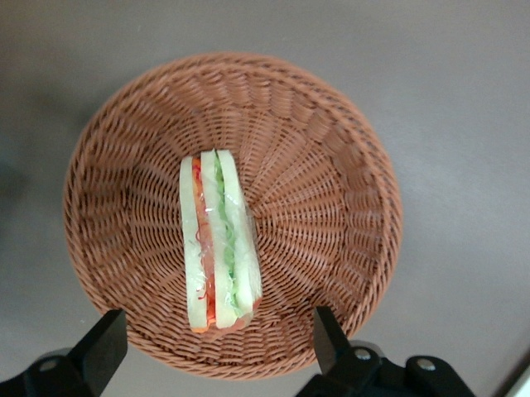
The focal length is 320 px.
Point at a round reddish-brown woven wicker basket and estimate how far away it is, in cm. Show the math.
Location: (331, 208)
Opposite edges: (95, 306), (368, 125)
Apparent size = √((368 − 95)² + (306 − 125)²) = 328 px
Actual size ≈ 29.3 cm
Depth = focal length × actual size / apparent size = 320 × 29.3 / 328 = 28.6 cm
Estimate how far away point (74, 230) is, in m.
0.28
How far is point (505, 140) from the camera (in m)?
0.31
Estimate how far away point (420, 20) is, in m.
0.29
